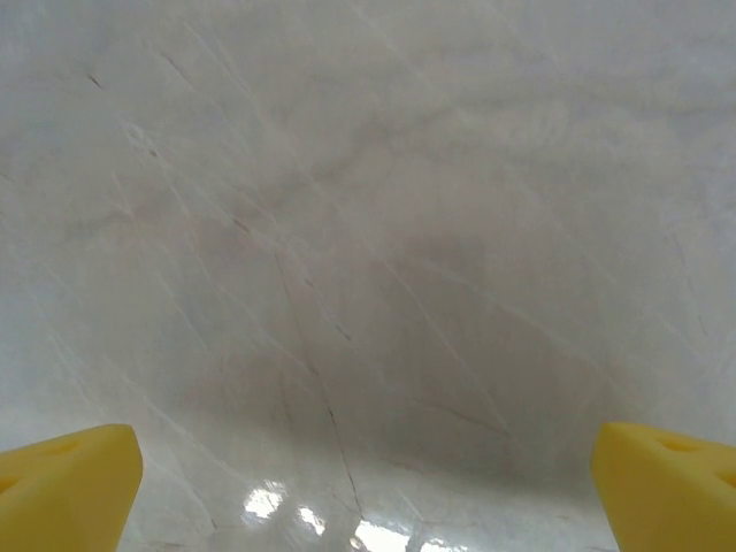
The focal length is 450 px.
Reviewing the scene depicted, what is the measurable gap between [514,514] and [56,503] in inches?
3.79

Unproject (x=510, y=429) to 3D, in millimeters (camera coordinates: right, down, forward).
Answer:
(36, 37, 109)

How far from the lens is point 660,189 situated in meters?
0.106

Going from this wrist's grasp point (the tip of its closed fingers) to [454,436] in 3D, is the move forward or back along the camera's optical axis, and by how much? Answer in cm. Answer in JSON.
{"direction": "forward", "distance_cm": 1.8}

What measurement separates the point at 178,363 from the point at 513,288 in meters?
0.089

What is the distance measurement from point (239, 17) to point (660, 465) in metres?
0.138

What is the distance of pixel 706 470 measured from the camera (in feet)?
0.227

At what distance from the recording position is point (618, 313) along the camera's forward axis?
0.106 m

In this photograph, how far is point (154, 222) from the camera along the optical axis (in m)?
0.122

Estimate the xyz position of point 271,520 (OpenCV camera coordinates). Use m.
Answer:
(-0.023, 0.063, 0.117)

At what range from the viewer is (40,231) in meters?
0.127

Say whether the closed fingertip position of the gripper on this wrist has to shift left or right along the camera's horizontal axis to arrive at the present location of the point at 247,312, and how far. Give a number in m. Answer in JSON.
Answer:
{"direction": "left", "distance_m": 0.031}

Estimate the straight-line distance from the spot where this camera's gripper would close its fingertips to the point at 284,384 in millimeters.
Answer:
33

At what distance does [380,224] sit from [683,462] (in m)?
0.077

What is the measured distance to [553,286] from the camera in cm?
10.8

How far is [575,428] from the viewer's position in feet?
0.352

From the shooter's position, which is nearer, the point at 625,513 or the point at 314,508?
the point at 625,513

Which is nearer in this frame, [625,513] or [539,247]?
[625,513]

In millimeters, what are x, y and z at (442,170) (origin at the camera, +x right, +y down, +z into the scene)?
(20, -27, 112)

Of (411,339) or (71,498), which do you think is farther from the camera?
(411,339)

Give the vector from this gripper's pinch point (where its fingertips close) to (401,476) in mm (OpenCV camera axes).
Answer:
(9, 15, 20)

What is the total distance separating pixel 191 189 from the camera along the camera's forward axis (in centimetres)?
12.1

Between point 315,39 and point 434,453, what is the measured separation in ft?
0.361

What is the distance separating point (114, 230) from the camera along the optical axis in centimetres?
12.4

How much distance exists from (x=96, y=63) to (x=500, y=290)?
126 millimetres
